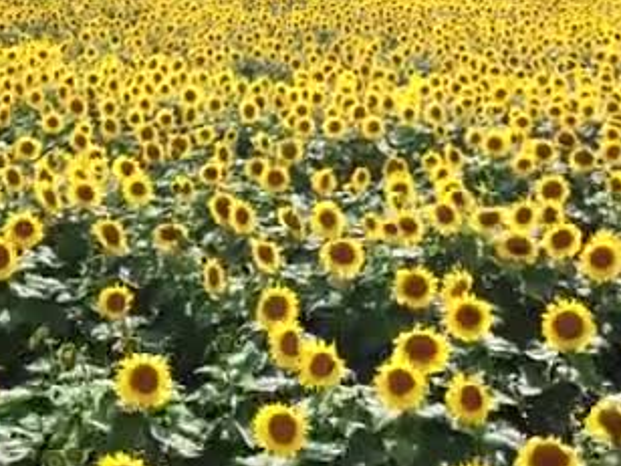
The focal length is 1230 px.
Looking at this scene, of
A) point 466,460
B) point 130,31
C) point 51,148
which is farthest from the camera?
point 130,31

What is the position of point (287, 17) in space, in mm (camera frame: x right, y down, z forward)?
(-414, -3828, 21856)

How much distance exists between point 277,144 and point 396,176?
1808mm

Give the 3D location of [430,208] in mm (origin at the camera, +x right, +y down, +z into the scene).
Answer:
(686, -138, 7063)

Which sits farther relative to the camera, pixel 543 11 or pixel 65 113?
pixel 543 11

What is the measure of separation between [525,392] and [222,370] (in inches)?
51.8

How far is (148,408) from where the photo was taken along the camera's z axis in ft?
15.5

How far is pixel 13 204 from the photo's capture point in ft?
25.7

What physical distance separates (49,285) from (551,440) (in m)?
3.22

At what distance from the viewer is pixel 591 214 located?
27.1ft

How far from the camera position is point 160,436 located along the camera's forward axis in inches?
185

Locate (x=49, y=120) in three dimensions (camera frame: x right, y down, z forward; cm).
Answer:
(-218, -94, 1019)

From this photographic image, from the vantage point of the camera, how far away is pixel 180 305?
6.67 m

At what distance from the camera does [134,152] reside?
31.5 feet

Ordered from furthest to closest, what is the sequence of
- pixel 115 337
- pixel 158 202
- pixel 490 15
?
pixel 490 15 → pixel 158 202 → pixel 115 337

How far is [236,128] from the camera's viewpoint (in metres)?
10.4

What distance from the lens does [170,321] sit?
261 inches

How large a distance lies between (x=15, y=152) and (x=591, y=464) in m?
5.74

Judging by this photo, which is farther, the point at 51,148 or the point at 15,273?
the point at 51,148

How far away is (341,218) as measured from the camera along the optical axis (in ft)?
23.2

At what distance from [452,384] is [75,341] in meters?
2.53

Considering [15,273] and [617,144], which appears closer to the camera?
[15,273]

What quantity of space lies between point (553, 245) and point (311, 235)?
4.69 feet
